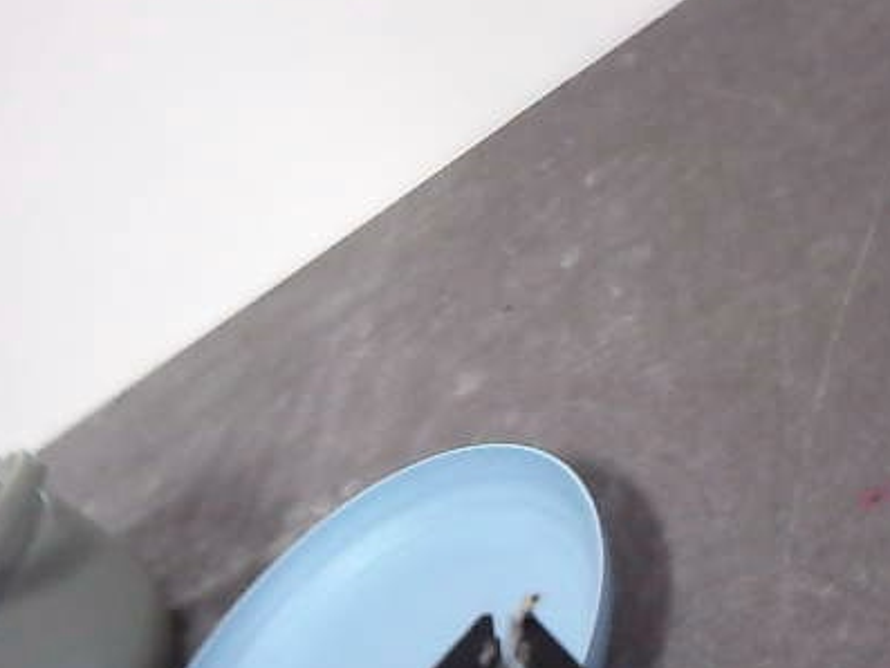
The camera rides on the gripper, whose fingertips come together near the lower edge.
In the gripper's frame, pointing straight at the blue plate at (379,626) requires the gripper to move down.
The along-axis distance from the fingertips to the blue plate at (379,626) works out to 21.2 cm.
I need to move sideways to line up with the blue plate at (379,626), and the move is 4.7 cm left.
